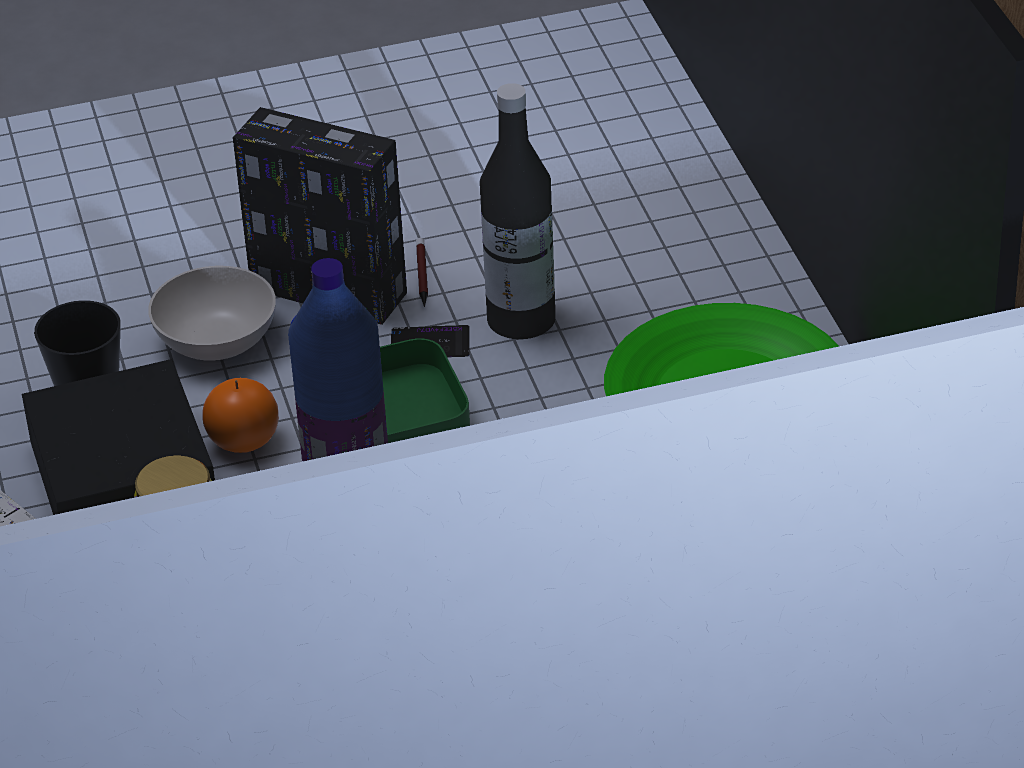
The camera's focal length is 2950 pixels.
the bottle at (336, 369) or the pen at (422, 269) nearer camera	The bottle.
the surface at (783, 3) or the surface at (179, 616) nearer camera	The surface at (179, 616).
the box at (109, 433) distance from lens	9.9 ft.
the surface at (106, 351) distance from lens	10.2 ft.
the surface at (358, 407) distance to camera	9.5 ft.
